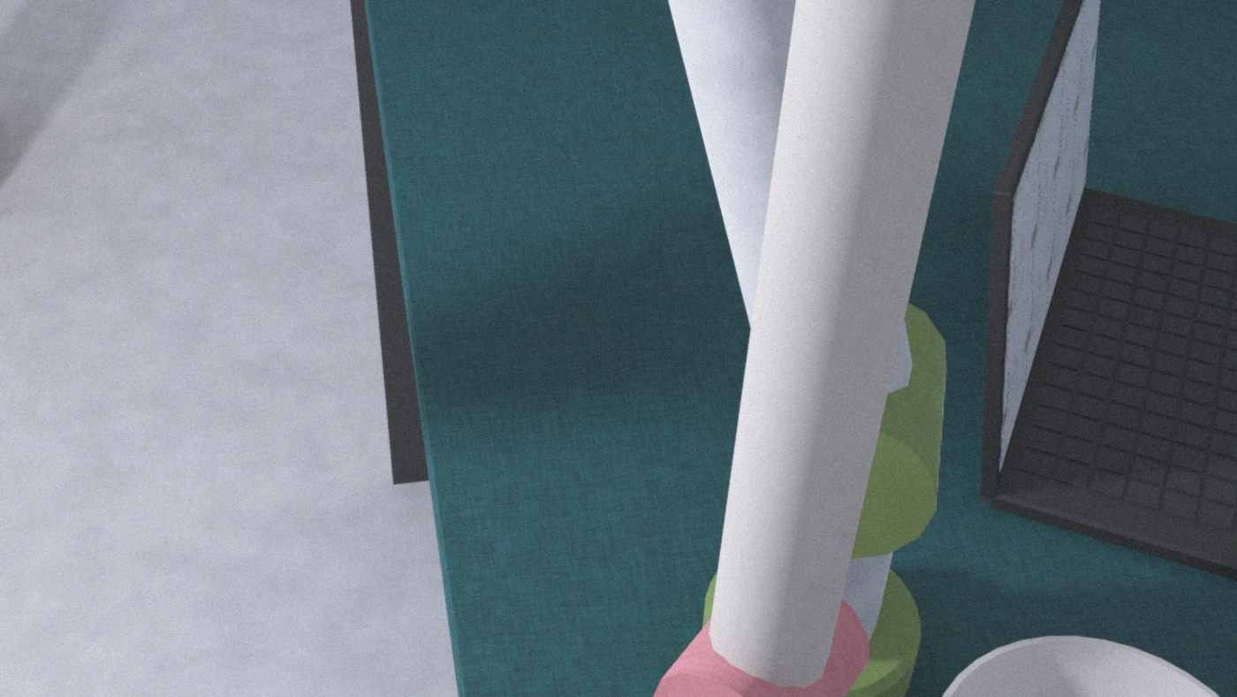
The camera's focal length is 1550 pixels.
From the viewpoint of this photo, the laptop at pixel (1106, 340) is 36 in away.
Comparing point (268, 101) with point (1158, 350), the object at greater depth is point (268, 101).
The actual distance between point (268, 101) and point (1158, 350) is close to 68 in.
When point (1218, 379) and point (305, 333) are compared by distance to the camera, the closer is point (1218, 379).
From the camera's viewpoint, the closer of point (985, 541) and point (176, 430) is point (985, 541).
